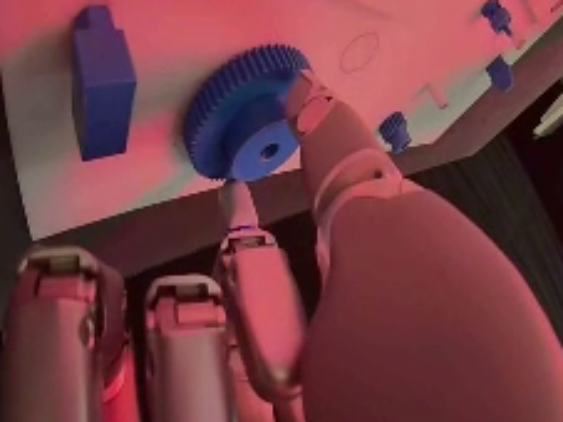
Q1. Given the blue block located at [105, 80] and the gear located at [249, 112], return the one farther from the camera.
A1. Looks like the gear.

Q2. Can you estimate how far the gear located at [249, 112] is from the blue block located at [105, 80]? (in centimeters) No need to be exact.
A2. Best guess: 6 centimeters.

